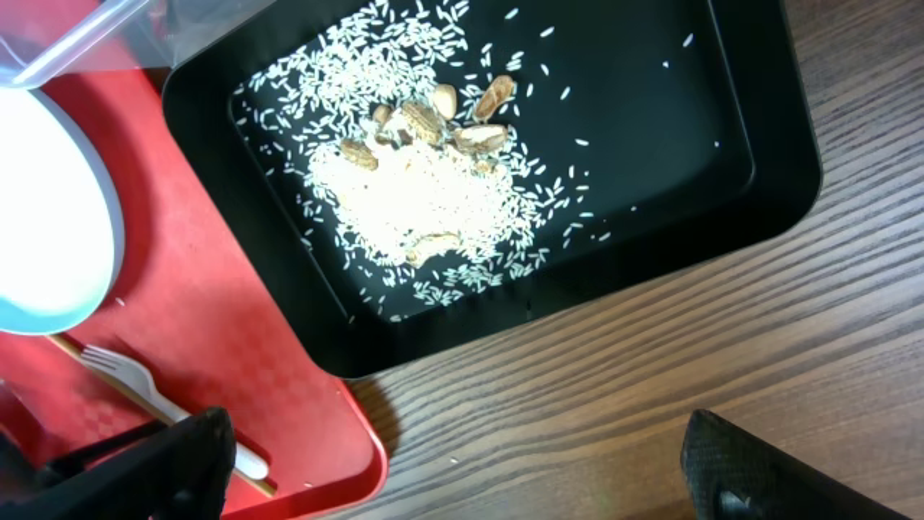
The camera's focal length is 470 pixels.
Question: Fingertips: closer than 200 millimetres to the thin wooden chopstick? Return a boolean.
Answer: False

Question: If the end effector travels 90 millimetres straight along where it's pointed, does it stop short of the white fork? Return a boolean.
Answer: True

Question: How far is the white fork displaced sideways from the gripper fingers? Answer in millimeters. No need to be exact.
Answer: 259 millimetres left.

